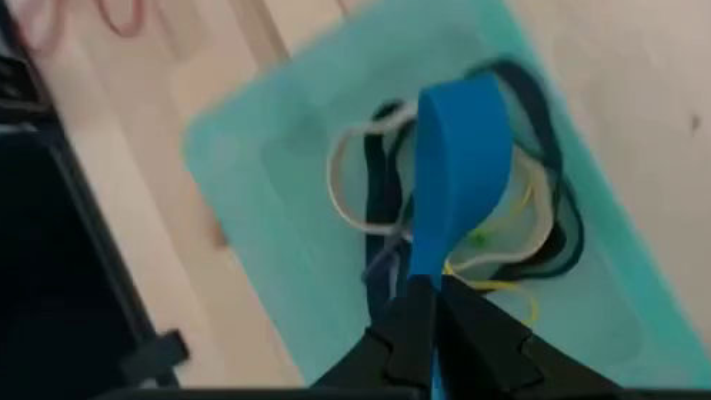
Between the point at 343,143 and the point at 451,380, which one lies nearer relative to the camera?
the point at 451,380

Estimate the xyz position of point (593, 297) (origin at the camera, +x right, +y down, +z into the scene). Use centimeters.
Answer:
(14.2, 5.9, 26.5)

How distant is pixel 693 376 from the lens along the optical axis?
25.1cm

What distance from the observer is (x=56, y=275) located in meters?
0.372

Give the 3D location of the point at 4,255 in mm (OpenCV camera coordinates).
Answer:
(-280, 44, 384)

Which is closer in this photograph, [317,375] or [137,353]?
[317,375]

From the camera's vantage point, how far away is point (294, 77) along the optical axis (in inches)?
12.26

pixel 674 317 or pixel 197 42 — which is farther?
pixel 197 42

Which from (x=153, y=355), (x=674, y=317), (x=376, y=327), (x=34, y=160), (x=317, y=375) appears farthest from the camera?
(x=34, y=160)

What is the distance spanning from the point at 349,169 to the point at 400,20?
9.9 cm

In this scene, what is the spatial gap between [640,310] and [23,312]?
452mm

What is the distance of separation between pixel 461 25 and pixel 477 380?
25.4 cm

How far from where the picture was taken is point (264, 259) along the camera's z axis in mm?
323

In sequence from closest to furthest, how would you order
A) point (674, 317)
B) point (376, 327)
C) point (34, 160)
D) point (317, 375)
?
point (376, 327)
point (674, 317)
point (317, 375)
point (34, 160)

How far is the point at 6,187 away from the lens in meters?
0.381

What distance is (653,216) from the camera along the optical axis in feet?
0.836

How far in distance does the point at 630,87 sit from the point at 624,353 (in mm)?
156

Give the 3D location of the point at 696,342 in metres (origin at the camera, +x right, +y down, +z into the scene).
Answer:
(0.198, 0.082, 0.251)

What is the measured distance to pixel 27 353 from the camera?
38.3 cm

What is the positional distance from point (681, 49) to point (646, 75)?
2.3cm

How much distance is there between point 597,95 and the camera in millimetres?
261

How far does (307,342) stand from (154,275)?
4.96 inches

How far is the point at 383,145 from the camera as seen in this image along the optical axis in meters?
0.285
